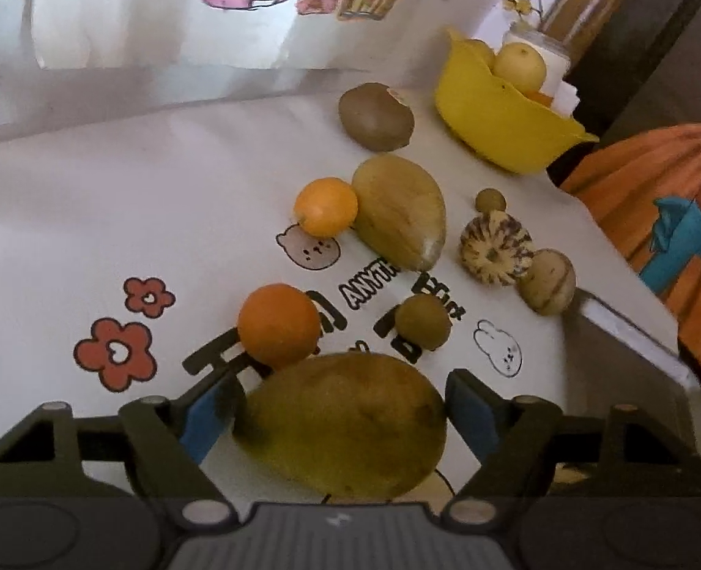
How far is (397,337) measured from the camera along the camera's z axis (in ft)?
0.770

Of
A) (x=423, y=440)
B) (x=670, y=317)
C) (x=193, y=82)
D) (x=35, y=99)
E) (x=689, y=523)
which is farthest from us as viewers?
(x=670, y=317)

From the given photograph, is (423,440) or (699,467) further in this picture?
(423,440)

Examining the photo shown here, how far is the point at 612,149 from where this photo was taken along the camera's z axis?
71.9 centimetres

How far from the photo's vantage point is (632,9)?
1.922ft

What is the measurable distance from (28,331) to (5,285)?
0.024 meters

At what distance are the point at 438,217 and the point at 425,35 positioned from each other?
320 mm

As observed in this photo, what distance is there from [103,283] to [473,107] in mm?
412

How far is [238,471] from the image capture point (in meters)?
0.147

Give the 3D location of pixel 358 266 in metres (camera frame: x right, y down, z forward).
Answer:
(0.004, -0.010, 0.257)

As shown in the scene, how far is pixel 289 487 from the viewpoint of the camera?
15.2 cm

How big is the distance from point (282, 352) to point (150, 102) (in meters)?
0.188

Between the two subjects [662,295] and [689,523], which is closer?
[689,523]

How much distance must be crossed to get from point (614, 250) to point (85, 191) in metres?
0.624

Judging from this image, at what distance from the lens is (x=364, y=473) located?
5.02 inches

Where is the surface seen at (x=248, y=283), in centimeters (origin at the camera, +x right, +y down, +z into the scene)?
(-4.7, 0.0, 20.7)

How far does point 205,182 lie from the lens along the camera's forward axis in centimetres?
23.7

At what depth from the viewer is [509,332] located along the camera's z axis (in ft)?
0.958

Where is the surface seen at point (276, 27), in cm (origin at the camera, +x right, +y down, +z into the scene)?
(-5.0, -17.5, 27.0)

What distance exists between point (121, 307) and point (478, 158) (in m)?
0.439

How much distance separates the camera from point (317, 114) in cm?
36.3

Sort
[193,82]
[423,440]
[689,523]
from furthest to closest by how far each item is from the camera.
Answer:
[193,82] > [423,440] > [689,523]

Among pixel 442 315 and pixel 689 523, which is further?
pixel 442 315
